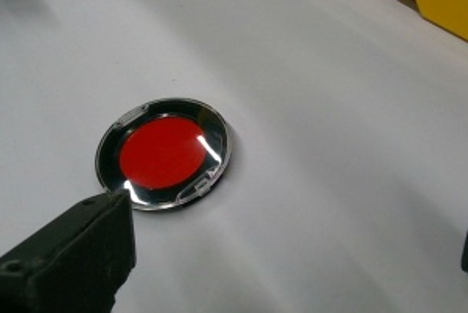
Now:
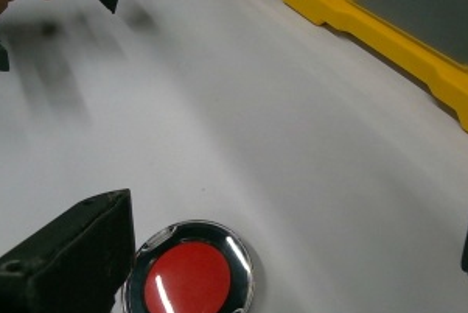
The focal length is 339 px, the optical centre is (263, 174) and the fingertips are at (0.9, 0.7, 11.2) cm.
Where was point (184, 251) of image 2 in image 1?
[158, 125]
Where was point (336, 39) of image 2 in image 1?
out of view
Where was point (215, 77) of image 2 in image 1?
out of view
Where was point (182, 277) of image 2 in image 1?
[156, 147]
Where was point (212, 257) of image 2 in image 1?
[188, 129]
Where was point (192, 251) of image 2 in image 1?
[166, 125]
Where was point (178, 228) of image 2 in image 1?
[150, 106]
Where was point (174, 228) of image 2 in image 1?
[147, 106]
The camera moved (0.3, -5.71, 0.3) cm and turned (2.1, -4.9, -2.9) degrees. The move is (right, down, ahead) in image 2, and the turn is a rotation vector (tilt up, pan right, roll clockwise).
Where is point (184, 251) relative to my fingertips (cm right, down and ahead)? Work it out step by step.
In image 1: (158, 125)
Lens distortion: small
Without the rotation = (158, 125) rotated by (-2.1, 4.9, 2.9) degrees = (192, 134)
Parallax in y = 134 - 251 = -117 px
Pixels from centre = 134 - 174 = -40 px
Depth = (focal length * move down - pixels from centre * move ahead) / parallax = (339 * (-5.71) - (-40) * 0.3) / (-117) = (-1935.69 - (-12)) / (-117) = -1923.69 / (-117) = 16.4 cm
Right of the camera = (x - centre x) * depth / focal length = (184 - 263) * 16.4 / 339 = -3.8 cm
Down from the camera = (y - centre y) * depth / focal length = (251 - 174) * 16.4 / 339 = 3.7 cm
From the fingertips = (right, down, depth) - fingertips = (-3.8, 3.7, 16.4) - (0.9, 0.7, 11.2) = (-4.7, 3.0, 5.2) cm
Between the fingers? no
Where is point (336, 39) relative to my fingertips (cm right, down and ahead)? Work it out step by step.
In image 1: out of view, so can't triangulate
Estimated depth: about 26.2 cm
Right of the camera = (x - centre x) * depth / focal length = (336 - 263) * 26.2 / 339 = 5.6 cm
Down from the camera = (y - centre y) * depth / focal length = (39 - 174) * 26.2 / 339 = -10.4 cm
From the fingertips = (right, down, depth) - fingertips = (5.6, -10.4, 26.2) - (0.9, 0.7, 11.2) = (4.7, -11.1, 15.0) cm
Between the fingers? no
